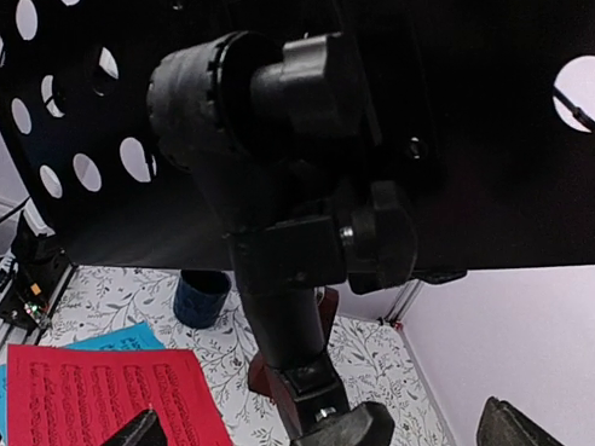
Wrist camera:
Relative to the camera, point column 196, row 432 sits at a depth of 19.8in.
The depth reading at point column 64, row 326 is 22.0in.
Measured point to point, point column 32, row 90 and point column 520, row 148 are 8.4in apart.
